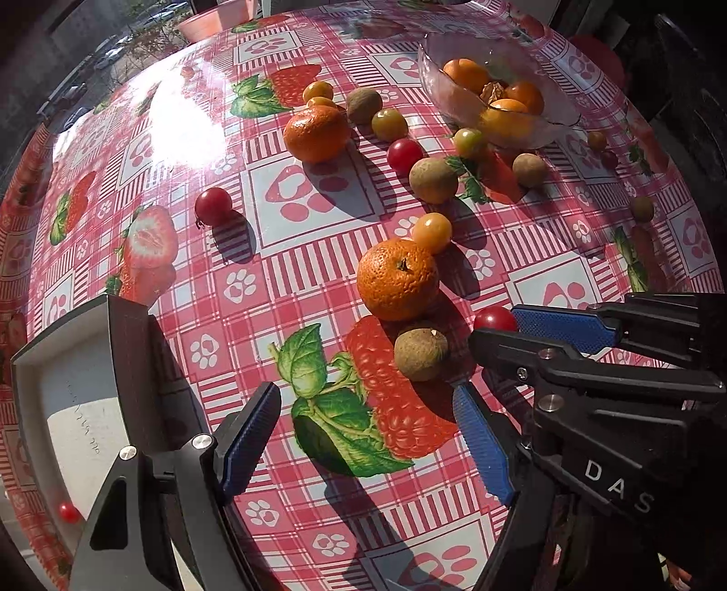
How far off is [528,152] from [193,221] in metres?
0.243

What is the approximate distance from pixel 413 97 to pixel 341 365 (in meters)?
0.204

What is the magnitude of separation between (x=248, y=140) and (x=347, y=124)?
7.7cm

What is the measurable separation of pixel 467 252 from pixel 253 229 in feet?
0.395

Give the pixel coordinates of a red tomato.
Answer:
[68,513]

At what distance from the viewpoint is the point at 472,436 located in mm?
85

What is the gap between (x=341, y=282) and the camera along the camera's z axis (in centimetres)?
14.0

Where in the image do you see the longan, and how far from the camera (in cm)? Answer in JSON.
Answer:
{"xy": [420, 353], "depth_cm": 11.6}

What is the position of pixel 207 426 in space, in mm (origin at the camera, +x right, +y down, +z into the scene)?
(-85, 61, 123)

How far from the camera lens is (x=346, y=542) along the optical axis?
0.368ft

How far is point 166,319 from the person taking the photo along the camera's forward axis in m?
0.134

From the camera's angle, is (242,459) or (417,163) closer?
(242,459)

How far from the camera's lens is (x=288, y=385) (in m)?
0.129

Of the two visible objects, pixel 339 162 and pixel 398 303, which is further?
pixel 339 162

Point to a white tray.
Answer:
(82, 409)

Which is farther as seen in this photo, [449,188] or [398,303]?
[449,188]

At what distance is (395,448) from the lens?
12.4 cm

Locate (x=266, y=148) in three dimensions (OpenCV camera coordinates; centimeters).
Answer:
(-6.7, -10.9, 15.7)

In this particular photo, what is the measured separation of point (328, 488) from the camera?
0.119m

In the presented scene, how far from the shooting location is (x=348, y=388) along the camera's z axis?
0.129 meters
